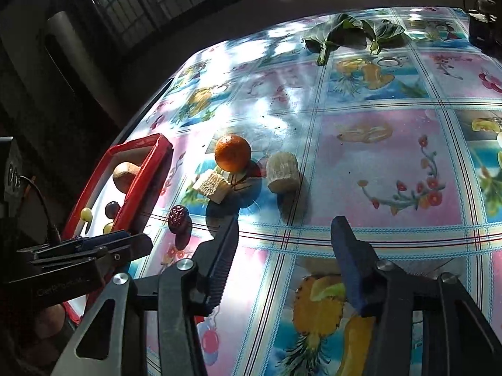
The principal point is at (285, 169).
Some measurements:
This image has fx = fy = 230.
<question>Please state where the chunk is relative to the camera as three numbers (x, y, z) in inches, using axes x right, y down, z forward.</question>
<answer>0.0, 0.2, 7.0</answer>
